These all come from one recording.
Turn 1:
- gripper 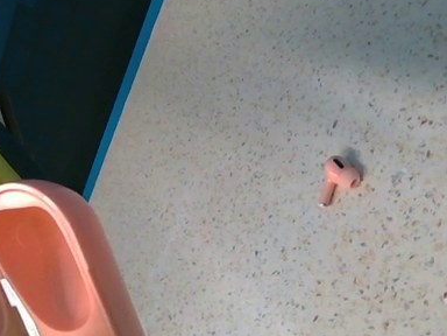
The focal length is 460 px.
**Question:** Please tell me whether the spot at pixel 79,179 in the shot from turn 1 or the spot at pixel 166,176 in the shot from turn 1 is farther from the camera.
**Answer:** The spot at pixel 79,179 in the shot from turn 1.

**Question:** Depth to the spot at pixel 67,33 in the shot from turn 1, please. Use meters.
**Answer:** Approximately 0.652 m.

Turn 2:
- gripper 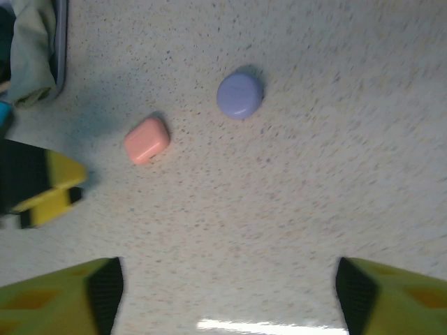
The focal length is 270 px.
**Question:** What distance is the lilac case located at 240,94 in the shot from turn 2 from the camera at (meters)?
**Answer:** Approximately 0.279 m.

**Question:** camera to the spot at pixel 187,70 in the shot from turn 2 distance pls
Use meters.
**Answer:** Approximately 0.333 m.

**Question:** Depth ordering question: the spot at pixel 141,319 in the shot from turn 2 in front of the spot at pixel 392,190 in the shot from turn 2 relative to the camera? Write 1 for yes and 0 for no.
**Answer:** 0

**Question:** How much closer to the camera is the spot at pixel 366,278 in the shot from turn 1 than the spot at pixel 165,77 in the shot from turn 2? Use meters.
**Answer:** 0.087 m.

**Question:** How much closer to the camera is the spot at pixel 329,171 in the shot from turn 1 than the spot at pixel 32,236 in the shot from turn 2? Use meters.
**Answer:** 0.149 m.

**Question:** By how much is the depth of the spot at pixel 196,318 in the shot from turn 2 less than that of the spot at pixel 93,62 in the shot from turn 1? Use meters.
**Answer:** 0.375 m.

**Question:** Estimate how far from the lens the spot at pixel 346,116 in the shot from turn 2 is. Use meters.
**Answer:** Approximately 0.257 m.

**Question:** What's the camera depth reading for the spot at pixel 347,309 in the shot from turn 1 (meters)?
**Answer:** Approximately 0.262 m.

